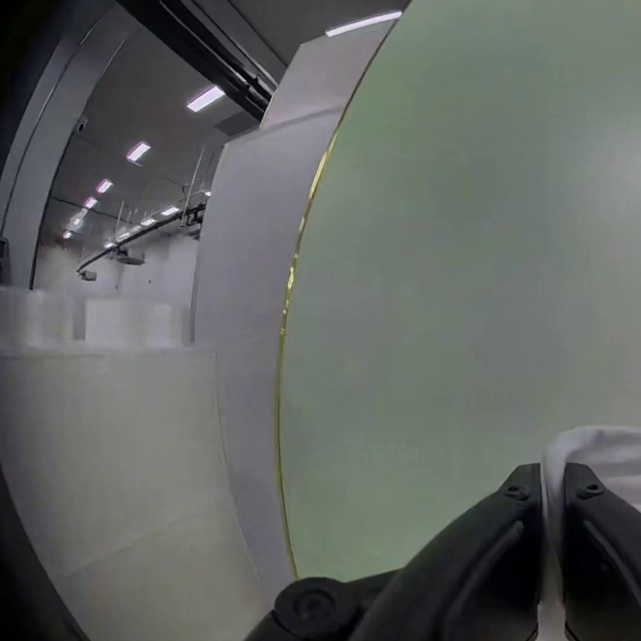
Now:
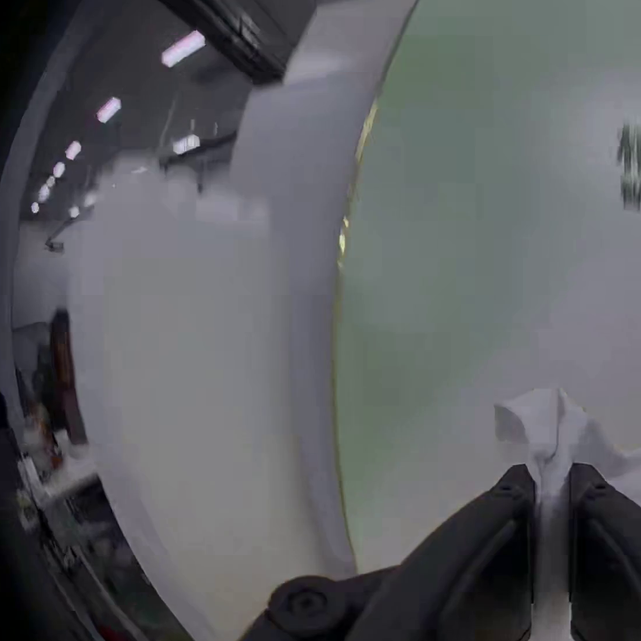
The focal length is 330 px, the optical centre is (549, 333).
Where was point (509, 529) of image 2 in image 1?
on the gripper
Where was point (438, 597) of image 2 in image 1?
on the gripper
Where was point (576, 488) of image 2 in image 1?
on the gripper
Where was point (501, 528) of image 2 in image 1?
on the gripper
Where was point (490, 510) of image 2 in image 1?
on the gripper
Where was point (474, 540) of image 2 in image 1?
on the gripper
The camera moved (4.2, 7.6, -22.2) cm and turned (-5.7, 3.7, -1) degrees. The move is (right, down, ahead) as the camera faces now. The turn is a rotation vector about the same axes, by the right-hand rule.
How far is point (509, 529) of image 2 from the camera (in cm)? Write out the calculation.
Match in image 1: it moves with the camera, so can't triangulate
Depth ≈ 7.6 cm
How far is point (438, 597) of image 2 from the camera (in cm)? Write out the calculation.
Match in image 1: it moves with the camera, so can't triangulate
Depth ≈ 4.7 cm
